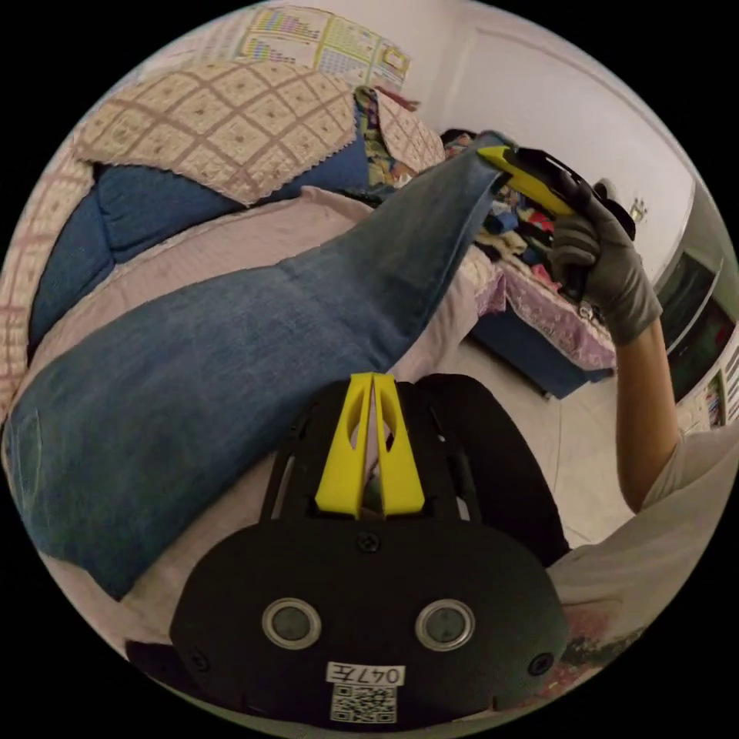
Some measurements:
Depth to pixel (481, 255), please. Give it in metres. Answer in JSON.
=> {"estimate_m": 0.914}
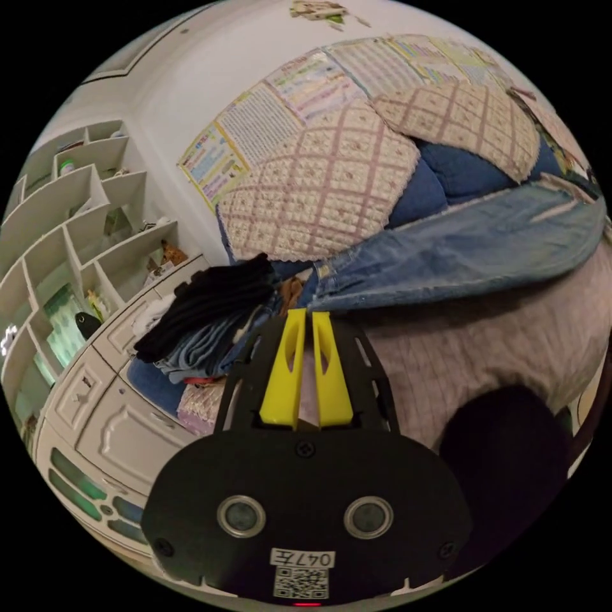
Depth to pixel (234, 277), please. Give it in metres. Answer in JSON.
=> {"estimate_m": 0.517}
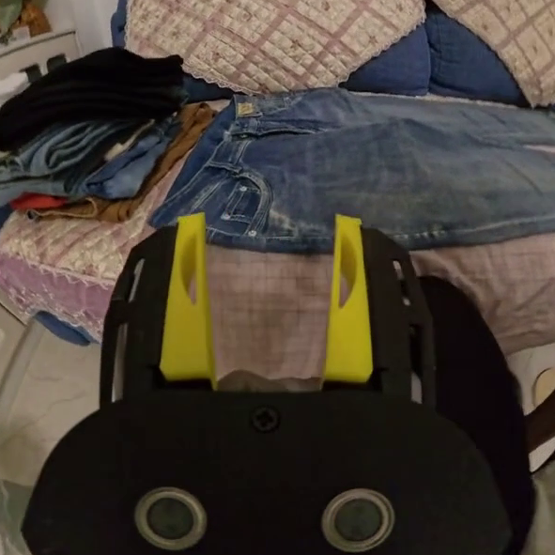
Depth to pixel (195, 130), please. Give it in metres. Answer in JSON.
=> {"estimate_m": 0.685}
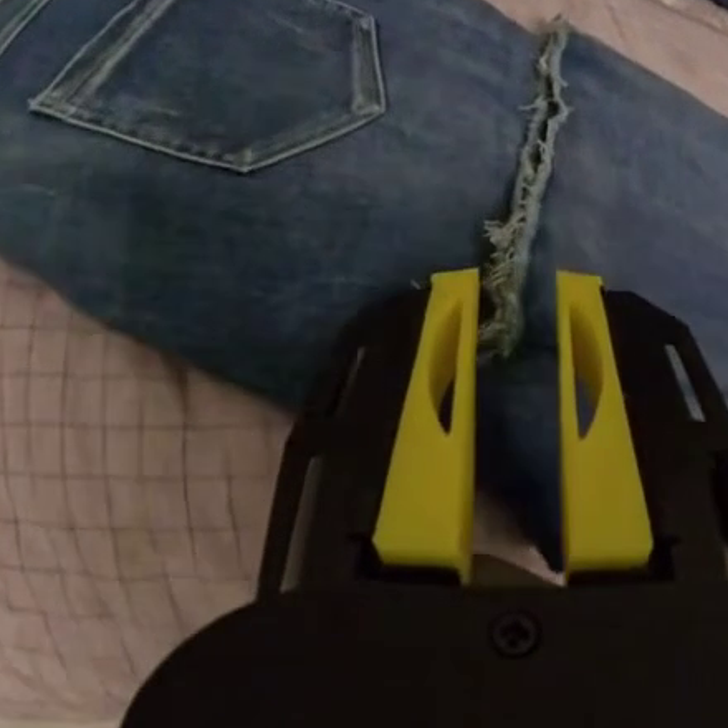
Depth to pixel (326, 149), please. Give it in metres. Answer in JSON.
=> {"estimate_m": 0.261}
